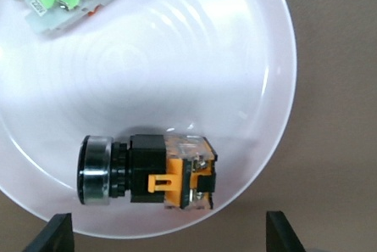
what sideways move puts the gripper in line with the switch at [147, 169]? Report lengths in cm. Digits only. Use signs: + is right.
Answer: -1.0
